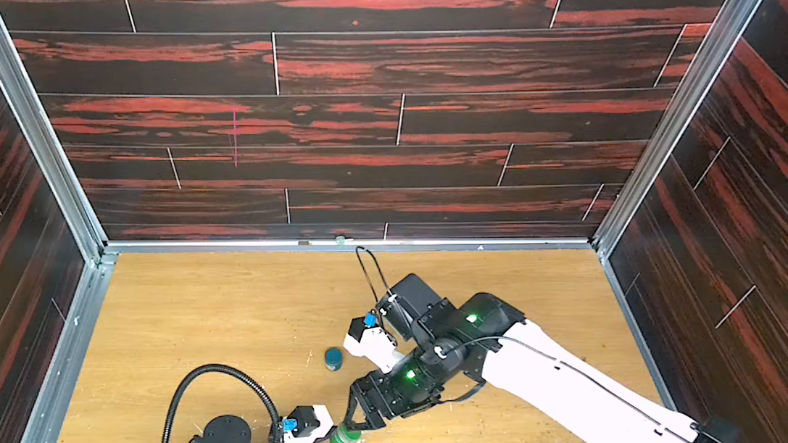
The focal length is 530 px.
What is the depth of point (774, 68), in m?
0.796
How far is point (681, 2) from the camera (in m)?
0.841
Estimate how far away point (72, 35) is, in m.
0.870
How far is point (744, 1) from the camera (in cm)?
81.8
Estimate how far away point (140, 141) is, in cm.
103.7
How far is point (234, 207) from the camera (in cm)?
117.7
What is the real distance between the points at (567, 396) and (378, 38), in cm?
65.6
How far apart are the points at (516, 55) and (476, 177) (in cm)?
26.4
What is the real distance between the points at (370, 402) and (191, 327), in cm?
54.1
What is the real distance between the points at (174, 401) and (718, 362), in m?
0.882
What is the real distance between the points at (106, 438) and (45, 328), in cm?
28.3
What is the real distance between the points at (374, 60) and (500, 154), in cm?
32.9
